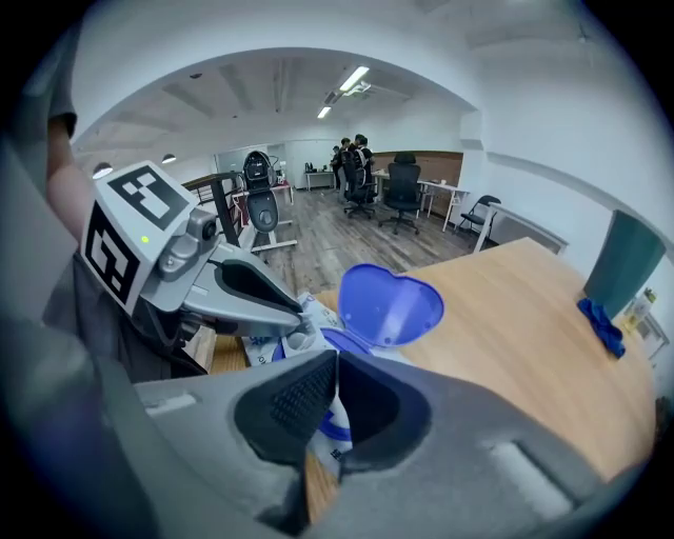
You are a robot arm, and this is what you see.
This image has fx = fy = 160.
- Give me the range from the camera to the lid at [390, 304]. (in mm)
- Depth: 158 millimeters.
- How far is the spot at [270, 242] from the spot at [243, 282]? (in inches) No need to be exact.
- The distance is about 88 inches.
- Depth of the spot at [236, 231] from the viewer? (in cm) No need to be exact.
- I'd say 176 centimeters.
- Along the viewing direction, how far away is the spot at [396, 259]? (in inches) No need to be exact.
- Its depth is about 69 inches.
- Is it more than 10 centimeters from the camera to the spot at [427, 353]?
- Yes
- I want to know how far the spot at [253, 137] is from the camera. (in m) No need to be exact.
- 4.18 meters.
